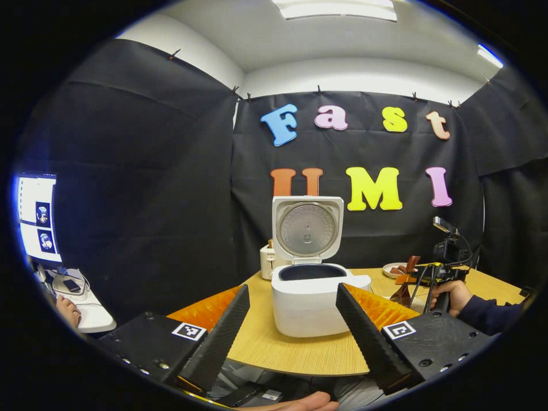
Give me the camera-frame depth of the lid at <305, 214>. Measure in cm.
55.5
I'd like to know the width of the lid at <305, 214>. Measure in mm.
217
